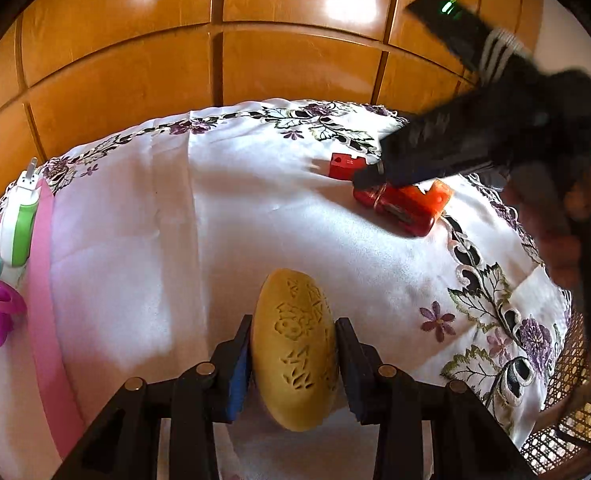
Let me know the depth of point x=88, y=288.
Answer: It's 11.6cm away.
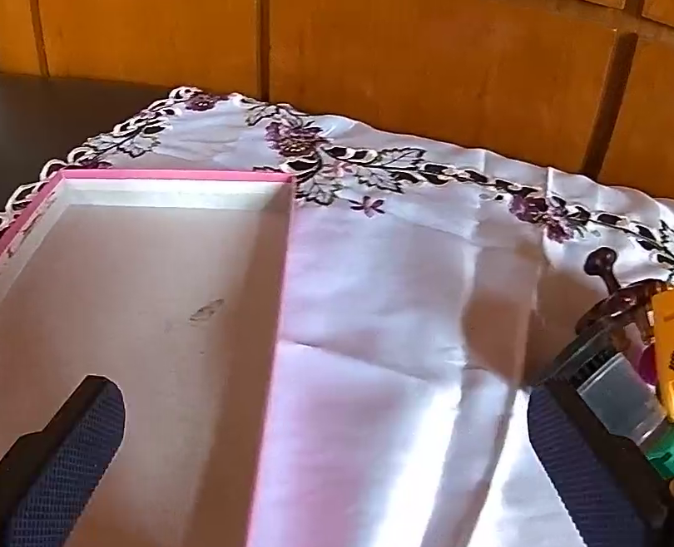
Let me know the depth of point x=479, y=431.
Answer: It's 24.7cm away.
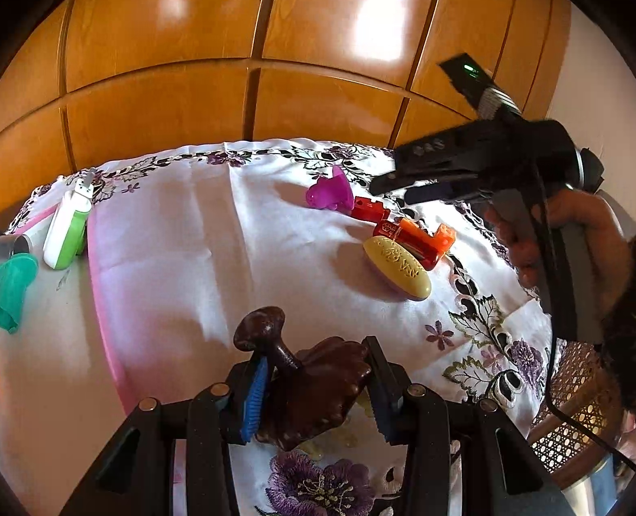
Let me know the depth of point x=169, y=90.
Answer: It's 31.4cm away.
